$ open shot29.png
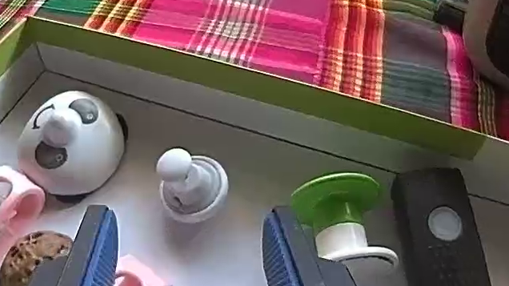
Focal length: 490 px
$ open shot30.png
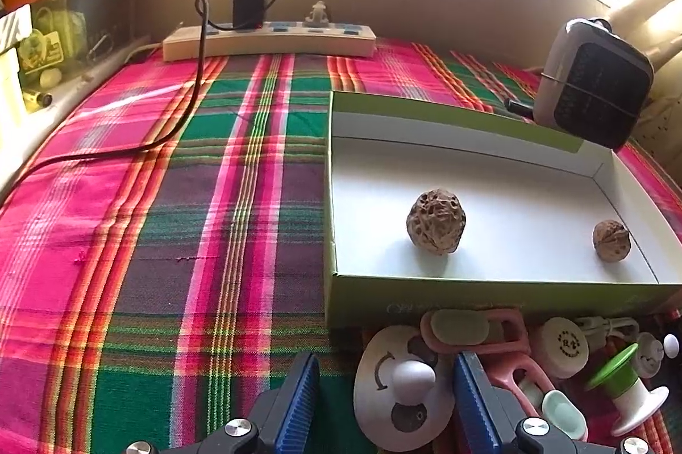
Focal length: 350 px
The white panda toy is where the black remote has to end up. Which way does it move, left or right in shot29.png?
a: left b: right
a
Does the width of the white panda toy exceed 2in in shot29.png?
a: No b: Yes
a
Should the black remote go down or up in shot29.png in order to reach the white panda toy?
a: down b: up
b
